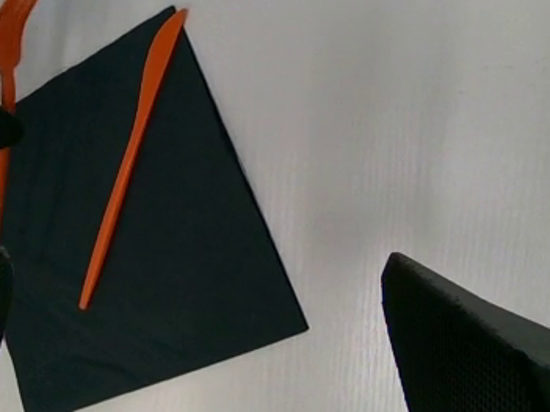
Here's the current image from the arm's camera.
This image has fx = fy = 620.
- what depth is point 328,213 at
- ~322 millimetres
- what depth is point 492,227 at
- ~299 millimetres
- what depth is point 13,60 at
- ~377 millimetres
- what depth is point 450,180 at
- ~303 millimetres
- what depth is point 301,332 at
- ~330 millimetres
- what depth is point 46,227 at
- ~378 millimetres
